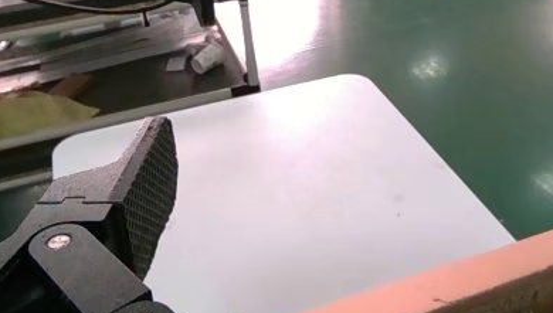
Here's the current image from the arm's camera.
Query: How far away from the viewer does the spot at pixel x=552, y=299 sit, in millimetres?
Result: About 443 mm
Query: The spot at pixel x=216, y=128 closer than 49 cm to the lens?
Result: No
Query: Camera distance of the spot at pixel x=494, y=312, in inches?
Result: About 17.0 in
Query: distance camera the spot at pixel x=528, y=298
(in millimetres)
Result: About 437 mm
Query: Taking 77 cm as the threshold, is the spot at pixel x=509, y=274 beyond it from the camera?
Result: No
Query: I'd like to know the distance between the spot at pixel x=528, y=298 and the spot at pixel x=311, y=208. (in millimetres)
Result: About 467 mm
